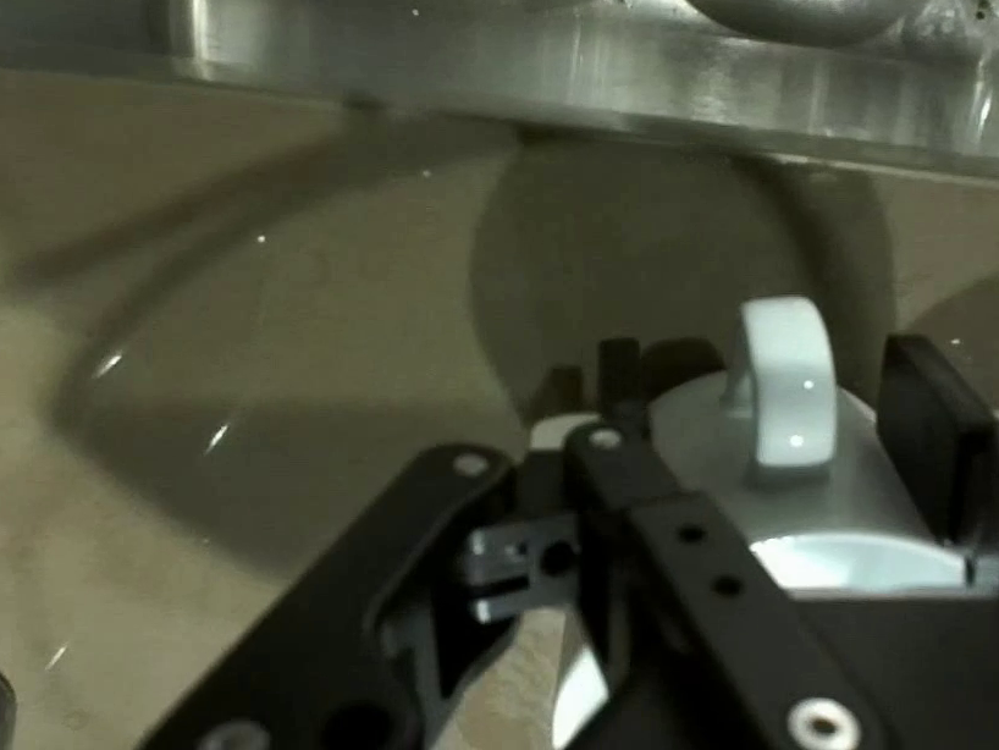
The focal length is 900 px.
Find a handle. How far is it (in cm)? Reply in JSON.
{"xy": [783, 379], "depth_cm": 14.7}
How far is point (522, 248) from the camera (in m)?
0.195
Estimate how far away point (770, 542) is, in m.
0.136
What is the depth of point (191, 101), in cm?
18.1
